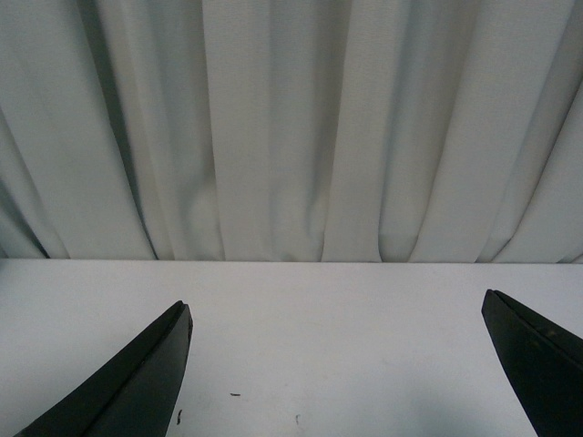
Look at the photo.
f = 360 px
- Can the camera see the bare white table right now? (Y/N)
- Y
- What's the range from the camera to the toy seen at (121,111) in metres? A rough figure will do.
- No toy in view, so I can't say.
